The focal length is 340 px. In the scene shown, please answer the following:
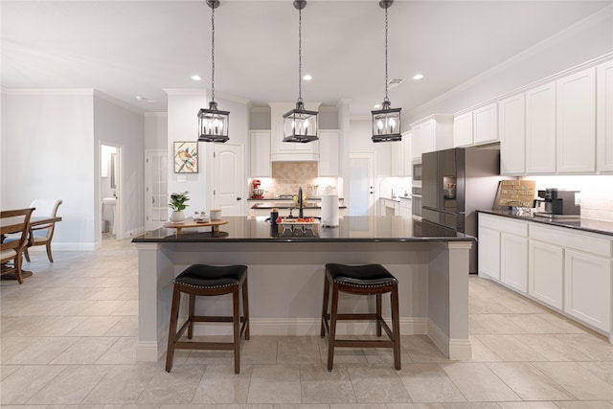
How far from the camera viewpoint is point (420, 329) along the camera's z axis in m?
2.79

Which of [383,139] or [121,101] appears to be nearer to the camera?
[383,139]

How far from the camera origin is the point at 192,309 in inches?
103

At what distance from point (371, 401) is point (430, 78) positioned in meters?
4.57

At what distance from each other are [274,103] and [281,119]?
31 cm

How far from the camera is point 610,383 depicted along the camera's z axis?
2.12 meters

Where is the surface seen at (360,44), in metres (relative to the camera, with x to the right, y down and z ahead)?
(0.62, -1.83, 3.89)

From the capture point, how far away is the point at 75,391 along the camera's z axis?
206 cm

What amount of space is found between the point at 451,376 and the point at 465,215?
107 inches

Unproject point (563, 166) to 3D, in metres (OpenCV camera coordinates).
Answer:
(2.52, -0.38, 3.33)

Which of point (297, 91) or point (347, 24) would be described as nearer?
point (347, 24)

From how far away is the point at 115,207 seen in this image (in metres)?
7.41

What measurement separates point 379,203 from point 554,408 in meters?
6.08

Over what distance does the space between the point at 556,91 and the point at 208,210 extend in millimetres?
5048

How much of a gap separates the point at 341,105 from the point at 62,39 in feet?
14.2

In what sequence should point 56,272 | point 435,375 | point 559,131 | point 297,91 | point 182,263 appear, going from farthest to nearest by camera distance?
point 297,91 > point 56,272 > point 559,131 > point 182,263 > point 435,375

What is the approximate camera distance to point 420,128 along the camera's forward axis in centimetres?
589

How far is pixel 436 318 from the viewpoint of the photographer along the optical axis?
2643 millimetres

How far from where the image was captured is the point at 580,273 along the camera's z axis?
2865 millimetres

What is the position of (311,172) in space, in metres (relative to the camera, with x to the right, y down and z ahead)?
(0.11, -0.67, 7.18)

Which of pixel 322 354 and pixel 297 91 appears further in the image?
pixel 297 91

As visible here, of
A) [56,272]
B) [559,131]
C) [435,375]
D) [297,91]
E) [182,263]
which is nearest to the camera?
[435,375]

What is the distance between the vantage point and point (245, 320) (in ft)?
8.44
